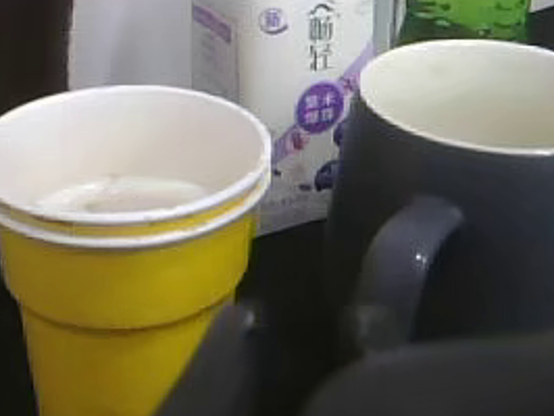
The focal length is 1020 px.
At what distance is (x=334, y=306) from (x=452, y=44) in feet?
0.292

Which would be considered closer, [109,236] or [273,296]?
[109,236]

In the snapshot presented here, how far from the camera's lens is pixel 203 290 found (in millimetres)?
242

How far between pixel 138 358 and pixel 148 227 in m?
0.036

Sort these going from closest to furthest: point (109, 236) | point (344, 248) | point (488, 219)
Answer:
point (109, 236) < point (488, 219) < point (344, 248)

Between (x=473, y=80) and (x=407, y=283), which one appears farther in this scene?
(x=473, y=80)

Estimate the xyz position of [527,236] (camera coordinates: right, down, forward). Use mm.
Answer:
(64, 7, 263)

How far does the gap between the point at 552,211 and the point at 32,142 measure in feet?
0.445

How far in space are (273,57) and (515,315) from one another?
0.123 metres

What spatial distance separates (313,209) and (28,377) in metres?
0.125

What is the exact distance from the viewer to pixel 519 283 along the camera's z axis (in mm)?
270

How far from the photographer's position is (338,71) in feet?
1.170

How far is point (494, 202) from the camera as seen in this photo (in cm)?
25.9

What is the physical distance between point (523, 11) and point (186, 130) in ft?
0.694

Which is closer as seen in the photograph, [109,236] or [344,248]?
[109,236]

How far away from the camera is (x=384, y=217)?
27.6cm

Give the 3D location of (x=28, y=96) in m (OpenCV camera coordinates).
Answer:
(-0.076, -0.034, 0.312)

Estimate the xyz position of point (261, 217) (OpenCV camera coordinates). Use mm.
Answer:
(-6, 3, 368)

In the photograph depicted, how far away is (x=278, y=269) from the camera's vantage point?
351mm

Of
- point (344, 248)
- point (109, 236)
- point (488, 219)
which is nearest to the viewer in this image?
point (109, 236)

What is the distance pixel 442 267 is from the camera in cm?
26.8

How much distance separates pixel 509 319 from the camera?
0.901 feet

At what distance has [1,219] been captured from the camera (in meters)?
0.230
